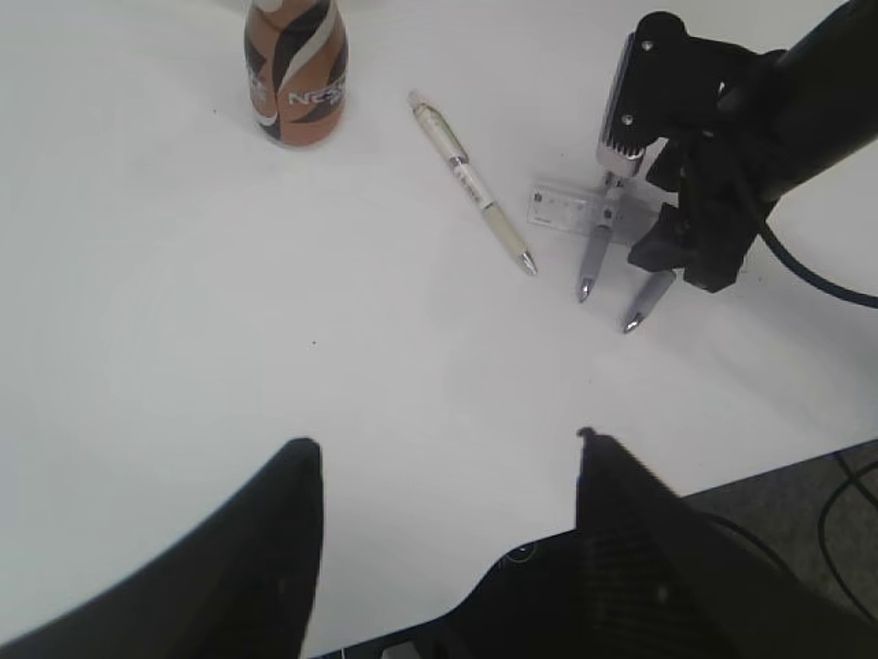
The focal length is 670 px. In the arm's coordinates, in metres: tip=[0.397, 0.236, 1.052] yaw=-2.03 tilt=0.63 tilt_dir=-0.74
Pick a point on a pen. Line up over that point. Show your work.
Pen: pixel (434, 124)
Where the gripper would land: (343, 472)
Offset right in the picture ≈ 0.050 m
Offset up in the picture ≈ 0.229 m
Picture right, in the arm's axes = (cos(yaw), sin(yaw)) = (cos(-2.03), sin(-2.03)) = (-0.443, -0.896)
Picture up, in the arm's axes = (-sin(yaw), cos(yaw)) = (0.896, -0.443)
Move = offset right × picture right + offset up × picture up = 0.050 × (-0.443, -0.896) + 0.229 × (0.896, -0.443) = (0.183, -0.146) m
Target = tip + move = (0.397, 0.236) + (0.183, -0.146) = (0.580, 0.090) m
Distance to move = √(0.183² + (-0.146)²) = 0.234 m
Lined up to begin with (within 0.02 m)? 0.234 ≥ 0.02, so no
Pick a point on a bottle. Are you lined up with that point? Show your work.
Bottle: pixel (294, 37)
Where the gripper would land: (343, 472)
Offset right in the picture ≈ -0.040 m
Offset up in the picture ≈ 0.212 m
Picture right, in the arm's axes = (cos(yaw), sin(yaw)) = (cos(-2.03), sin(-2.03)) = (-0.443, -0.896)
Picture up, in the arm's axes = (-sin(yaw), cos(yaw)) = (0.896, -0.443)
Move = offset right × picture right + offset up × picture up = -0.040 × (-0.443, -0.896) + 0.212 × (0.896, -0.443) = (0.208, -0.058) m
Target = tip + move = (0.397, 0.236) + (0.208, -0.058) = (0.605, 0.178) m
Distance to move = √(0.208² + (-0.058)²) = 0.216 m
Lined up (within 0.02 m)? 0.216 ≥ 0.02, so no
